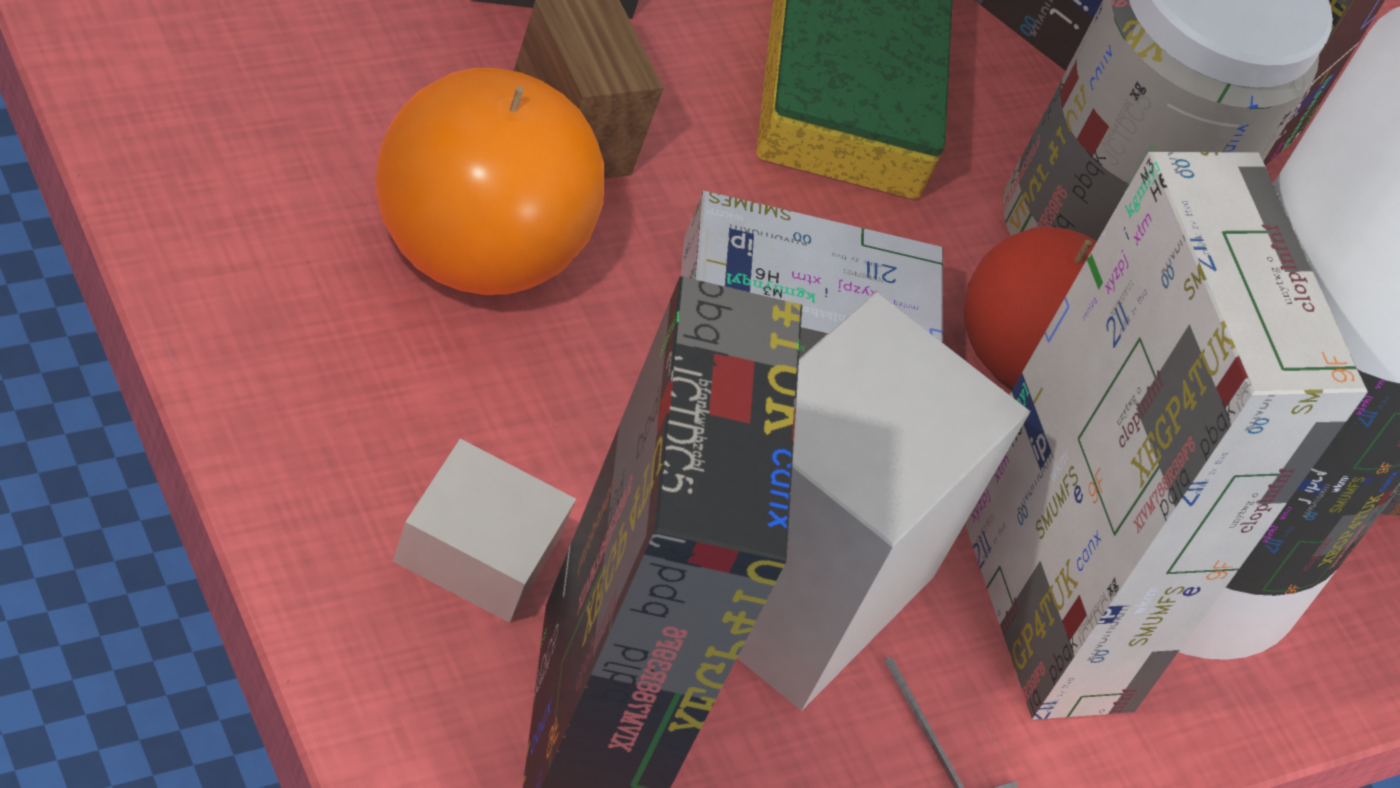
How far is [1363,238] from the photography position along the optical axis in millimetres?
836

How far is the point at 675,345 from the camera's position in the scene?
77.9cm

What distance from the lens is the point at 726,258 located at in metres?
1.000

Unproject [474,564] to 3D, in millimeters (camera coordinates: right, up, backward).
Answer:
(-71, -54, -901)

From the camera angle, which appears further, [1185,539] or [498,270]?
[498,270]

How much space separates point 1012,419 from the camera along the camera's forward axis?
2.940ft

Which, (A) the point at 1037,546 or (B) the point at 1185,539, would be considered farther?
(A) the point at 1037,546

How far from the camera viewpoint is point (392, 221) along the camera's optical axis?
963mm

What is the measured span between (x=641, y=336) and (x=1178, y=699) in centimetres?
22.4

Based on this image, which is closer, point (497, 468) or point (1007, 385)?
point (497, 468)

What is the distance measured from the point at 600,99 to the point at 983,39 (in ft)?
0.691

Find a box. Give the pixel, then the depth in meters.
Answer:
[873,489], 0.863 meters

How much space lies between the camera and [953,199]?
108.9 centimetres

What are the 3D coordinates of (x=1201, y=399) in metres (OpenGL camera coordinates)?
(0.147, -0.002, -0.838)

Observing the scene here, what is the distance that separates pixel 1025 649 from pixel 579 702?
205mm

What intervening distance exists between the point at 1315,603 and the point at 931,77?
0.244 m

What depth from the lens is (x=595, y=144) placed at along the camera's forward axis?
0.972 metres

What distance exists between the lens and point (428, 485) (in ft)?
3.082
